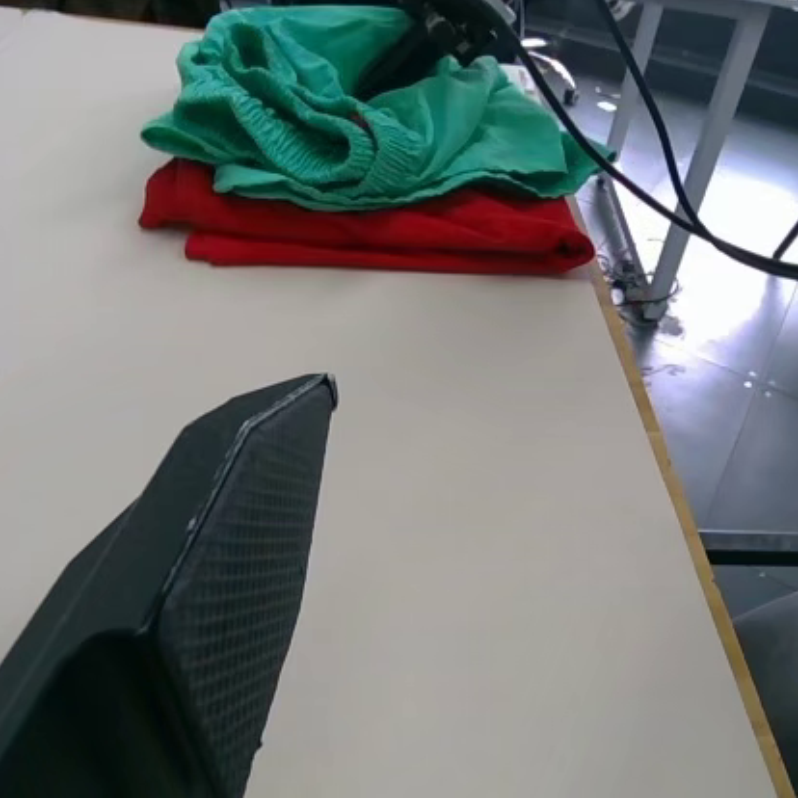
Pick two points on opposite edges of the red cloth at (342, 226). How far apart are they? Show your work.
True size ≈ 22.5 cm
Opposite edges: (144, 207), (593, 252)
Size in the image = √((593 − 144)² + (252 − 207)²) = 451 px
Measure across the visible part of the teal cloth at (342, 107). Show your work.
True size ≈ 19.6 cm
Opposite edges: (174, 107), (542, 107)
Size in the image = 542 − 174 = 368 px
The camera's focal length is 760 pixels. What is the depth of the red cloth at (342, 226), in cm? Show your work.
Distance from the camera = focal length × true size / size in the image = 760 × 22.5 / 451 = 37.9 cm
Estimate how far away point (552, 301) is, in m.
0.376
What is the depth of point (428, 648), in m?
0.221
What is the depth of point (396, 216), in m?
0.381
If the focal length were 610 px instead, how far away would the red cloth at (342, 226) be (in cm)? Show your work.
Distance from the camera = focal length × true size / size in the image = 610 × 22.5 / 451 = 30.4 cm
